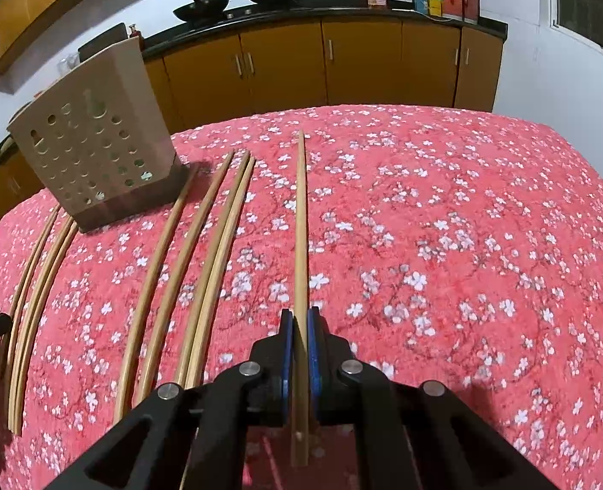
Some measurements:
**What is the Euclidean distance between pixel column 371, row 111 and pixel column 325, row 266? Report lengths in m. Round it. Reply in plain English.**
Close to 0.23 m.

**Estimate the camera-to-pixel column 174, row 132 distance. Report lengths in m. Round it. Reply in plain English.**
Close to 1.19 m.

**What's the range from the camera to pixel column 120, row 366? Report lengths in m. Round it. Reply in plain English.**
Around 0.12 m.

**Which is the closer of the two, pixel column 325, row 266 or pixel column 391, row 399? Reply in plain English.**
I'd say pixel column 391, row 399.

